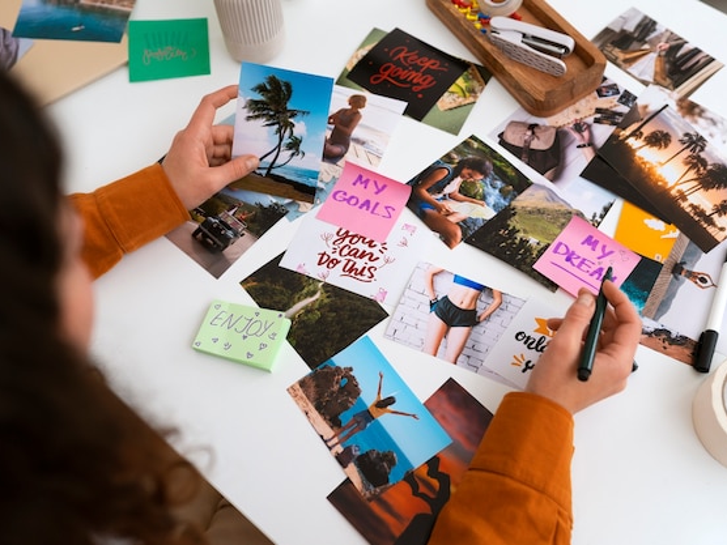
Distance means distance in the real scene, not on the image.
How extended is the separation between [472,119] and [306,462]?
53 centimetres

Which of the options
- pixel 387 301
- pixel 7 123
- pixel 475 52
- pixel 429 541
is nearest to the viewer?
pixel 7 123

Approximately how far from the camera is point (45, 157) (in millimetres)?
433

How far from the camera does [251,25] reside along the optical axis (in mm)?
921

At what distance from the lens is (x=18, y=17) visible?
3.39 feet

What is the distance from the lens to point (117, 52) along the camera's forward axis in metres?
1.00

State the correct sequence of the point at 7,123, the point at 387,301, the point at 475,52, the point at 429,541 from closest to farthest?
the point at 7,123 → the point at 429,541 → the point at 387,301 → the point at 475,52

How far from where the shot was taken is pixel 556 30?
38.0 inches

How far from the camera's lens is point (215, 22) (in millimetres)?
1036

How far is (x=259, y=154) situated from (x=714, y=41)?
28.3 inches

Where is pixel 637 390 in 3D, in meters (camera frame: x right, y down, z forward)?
(0.32, 0.14, 0.73)

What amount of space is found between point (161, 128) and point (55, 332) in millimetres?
576

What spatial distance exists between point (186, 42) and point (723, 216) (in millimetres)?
828

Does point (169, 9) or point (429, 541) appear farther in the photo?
point (169, 9)

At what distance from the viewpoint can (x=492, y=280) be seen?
2.62ft

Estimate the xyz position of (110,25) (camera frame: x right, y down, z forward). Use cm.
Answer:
(-40, -39, 103)

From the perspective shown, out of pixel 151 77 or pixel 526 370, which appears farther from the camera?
pixel 151 77

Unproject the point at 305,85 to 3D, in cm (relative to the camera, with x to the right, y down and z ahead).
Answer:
(-8, -26, 88)

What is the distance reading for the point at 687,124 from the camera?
2.95 ft

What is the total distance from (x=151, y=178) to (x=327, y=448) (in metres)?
0.42

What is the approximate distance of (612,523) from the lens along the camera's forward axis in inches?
26.1

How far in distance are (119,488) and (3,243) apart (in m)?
0.23
